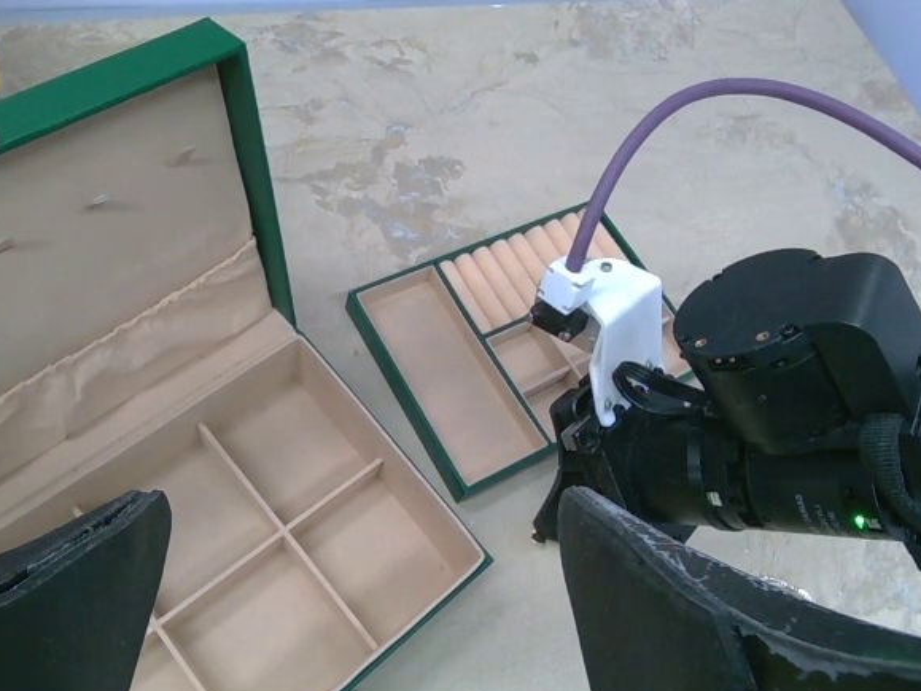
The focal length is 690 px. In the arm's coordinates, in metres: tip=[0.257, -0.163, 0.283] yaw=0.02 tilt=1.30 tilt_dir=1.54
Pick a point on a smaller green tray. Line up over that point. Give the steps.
Smaller green tray: pixel (528, 402)
Spot straight below the gripper: (304, 641)
Offset right in the picture ≈ 0.142 m
Offset up in the picture ≈ 0.156 m
Picture right, in the arm's axes = (cos(yaw), sin(yaw)) = (cos(0.02), sin(0.02)) = (1.000, 0.020)
Picture up, in the arm's axes = (-sin(yaw), cos(yaw)) = (-0.020, 1.000)
Move = offset right × picture right + offset up × picture up = 0.142 × (1.000, 0.020) + 0.156 × (-0.020, 1.000) = (0.139, 0.159) m
Goal = tip + move = (0.257, -0.163) + (0.139, 0.159) = (0.396, -0.004) m
Distance to move = √(0.139² + 0.159²) = 0.211 m
Lined up before moving (within 0.02 m)? 0.211 ≥ 0.02, so no
